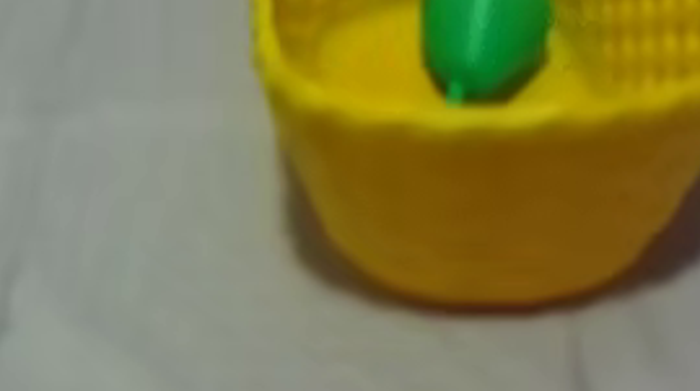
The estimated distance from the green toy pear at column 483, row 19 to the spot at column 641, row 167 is 151 mm.
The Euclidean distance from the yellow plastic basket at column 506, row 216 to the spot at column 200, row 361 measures 126 mm.
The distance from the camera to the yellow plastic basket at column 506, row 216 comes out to 335 mm.
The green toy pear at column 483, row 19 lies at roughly 456 mm from the camera.
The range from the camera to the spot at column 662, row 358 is 366 mm.
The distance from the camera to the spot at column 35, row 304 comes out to 391 mm.
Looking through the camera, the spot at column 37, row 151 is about 458 mm away.
